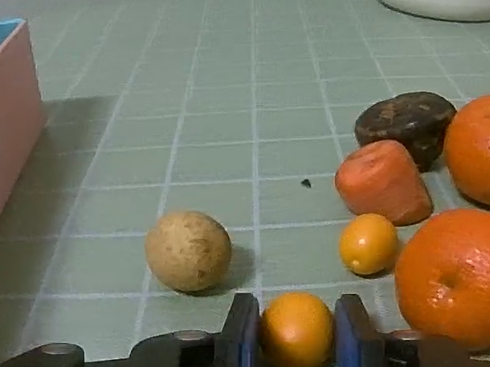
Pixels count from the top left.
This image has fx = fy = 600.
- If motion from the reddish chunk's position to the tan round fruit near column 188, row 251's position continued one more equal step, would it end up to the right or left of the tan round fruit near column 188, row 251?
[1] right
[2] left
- 2
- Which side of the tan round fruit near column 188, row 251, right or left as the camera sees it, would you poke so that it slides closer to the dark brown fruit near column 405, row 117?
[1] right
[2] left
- 2
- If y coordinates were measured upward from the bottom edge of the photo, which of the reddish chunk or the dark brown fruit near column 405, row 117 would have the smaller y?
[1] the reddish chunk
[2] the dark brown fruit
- 1
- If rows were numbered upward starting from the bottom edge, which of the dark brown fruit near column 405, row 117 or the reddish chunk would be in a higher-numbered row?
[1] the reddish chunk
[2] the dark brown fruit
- 2
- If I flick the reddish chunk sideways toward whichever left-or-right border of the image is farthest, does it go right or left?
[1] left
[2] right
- 1
